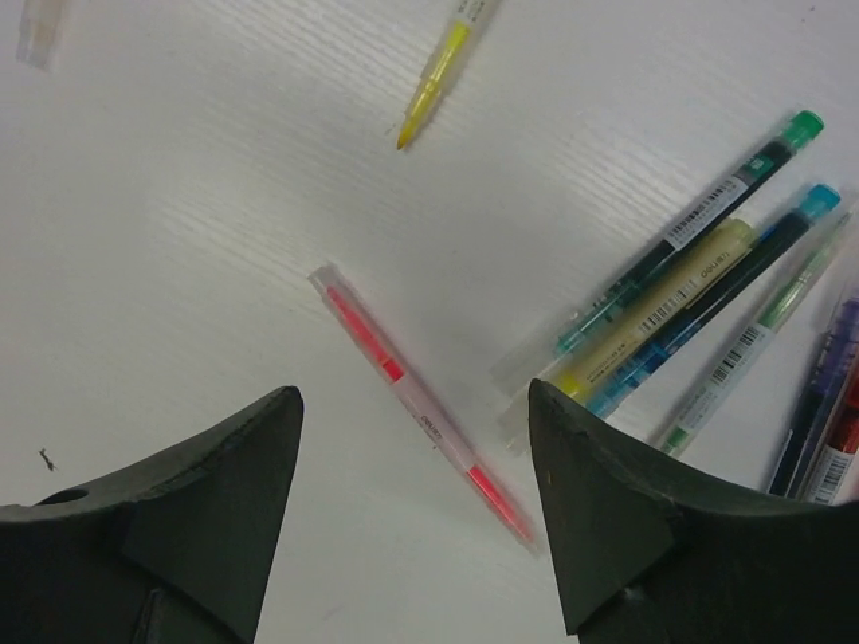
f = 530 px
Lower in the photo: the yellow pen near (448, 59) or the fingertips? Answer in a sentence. In the photo, the fingertips appear lower than the yellow pen near (448, 59).
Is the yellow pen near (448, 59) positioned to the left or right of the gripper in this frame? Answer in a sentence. To grasp the yellow pen near (448, 59), the jaws have to slide right.
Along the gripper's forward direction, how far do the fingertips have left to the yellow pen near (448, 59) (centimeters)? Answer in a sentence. Only counting the approach direction, the yellow pen near (448, 59) is forward of the fingertip plane by 10.5 cm.
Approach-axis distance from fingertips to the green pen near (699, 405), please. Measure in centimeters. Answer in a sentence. The forward offset of the green pen near (699, 405) from the gripper's fingertips along the tool axis is 2.4 cm.
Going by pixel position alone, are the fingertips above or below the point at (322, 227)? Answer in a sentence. In the shot, the fingertips are below the point at (322, 227).
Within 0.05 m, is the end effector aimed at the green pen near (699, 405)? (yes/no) No
